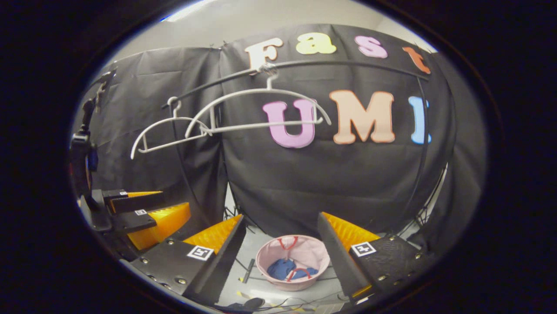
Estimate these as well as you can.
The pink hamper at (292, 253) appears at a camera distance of 68.3 cm.
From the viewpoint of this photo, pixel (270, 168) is 86.1 cm away.
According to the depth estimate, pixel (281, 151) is 80.5 cm from the camera.
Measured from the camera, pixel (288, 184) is 84.8 cm away.
